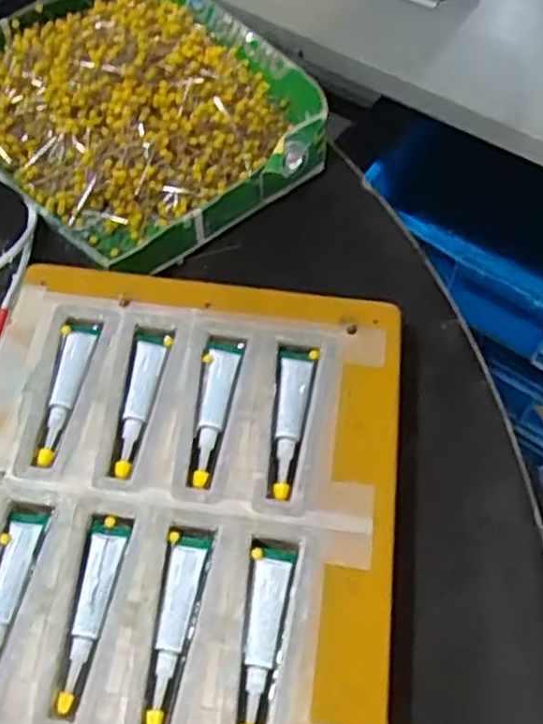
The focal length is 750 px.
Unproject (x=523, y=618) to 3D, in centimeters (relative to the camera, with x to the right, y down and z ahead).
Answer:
(13.3, 13.5, 41.1)

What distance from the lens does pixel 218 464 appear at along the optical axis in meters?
0.400

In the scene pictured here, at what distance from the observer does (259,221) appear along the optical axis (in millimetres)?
543

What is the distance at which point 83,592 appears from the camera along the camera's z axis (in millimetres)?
367

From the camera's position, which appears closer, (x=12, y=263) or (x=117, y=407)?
(x=117, y=407)

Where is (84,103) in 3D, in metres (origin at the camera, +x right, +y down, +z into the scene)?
(-0.133, -0.184, 0.522)

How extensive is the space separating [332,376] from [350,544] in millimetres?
94

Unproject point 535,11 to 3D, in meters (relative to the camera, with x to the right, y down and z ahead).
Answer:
(0.222, -0.295, 0.629)

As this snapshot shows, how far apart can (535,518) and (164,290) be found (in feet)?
0.826

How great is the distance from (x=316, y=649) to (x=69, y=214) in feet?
1.069

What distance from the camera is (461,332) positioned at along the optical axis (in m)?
0.489

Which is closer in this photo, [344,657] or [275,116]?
[344,657]

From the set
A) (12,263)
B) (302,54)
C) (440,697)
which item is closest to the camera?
(440,697)

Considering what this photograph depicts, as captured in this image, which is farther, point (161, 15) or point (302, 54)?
point (302, 54)

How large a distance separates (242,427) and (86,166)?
0.231 meters

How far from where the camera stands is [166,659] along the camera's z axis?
1.160 feet

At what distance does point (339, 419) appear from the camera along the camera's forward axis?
1.346 ft

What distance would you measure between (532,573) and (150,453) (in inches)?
8.47

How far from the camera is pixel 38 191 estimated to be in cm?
51.9

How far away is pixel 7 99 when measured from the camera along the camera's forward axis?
1.762ft

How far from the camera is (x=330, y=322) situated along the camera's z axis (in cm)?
44.3

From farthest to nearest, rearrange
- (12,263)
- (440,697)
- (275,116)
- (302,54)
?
(302,54)
(275,116)
(12,263)
(440,697)
